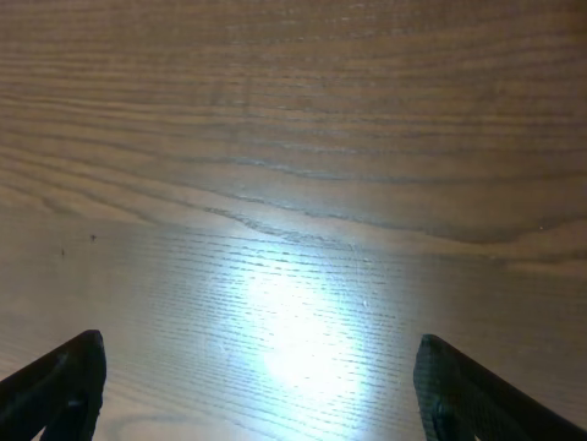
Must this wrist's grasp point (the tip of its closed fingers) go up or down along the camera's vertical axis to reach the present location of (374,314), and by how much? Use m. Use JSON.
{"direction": "down", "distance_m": 0.030}

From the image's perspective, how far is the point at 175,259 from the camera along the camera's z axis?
30.1cm

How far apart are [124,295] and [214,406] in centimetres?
12.2

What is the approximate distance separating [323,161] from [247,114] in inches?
2.29

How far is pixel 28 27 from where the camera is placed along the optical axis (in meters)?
0.273

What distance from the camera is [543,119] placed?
225mm

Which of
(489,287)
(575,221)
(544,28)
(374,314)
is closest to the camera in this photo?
(544,28)

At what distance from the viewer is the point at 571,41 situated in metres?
0.212

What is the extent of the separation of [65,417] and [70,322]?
314 mm

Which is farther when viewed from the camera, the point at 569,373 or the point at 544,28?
the point at 569,373

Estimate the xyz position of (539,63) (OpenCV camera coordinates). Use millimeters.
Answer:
(129, -83, 218)

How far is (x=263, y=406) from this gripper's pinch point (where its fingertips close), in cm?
25.7

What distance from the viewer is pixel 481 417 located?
72mm

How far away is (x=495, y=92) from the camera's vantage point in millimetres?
226

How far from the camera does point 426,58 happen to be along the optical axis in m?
0.228

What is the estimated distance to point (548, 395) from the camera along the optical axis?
0.268 metres

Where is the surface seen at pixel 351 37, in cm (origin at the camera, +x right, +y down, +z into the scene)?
(3.3, -10.6, 23.2)

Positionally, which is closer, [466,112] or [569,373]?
[466,112]

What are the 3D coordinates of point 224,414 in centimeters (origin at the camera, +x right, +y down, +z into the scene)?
(-5.9, 16.6, 33.5)

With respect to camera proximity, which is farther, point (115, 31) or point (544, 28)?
point (115, 31)

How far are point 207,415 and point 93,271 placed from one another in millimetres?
159

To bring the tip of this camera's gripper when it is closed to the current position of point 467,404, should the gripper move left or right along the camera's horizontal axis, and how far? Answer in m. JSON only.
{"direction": "right", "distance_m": 0.040}

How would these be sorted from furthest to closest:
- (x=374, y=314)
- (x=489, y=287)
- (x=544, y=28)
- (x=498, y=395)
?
1. (x=374, y=314)
2. (x=489, y=287)
3. (x=544, y=28)
4. (x=498, y=395)

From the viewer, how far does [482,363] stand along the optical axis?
0.272 meters

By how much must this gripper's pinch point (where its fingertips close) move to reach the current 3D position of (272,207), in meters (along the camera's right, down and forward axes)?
(-0.007, -0.043, 0.178)

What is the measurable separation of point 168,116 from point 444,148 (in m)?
0.180

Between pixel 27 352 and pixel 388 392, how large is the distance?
33.9cm
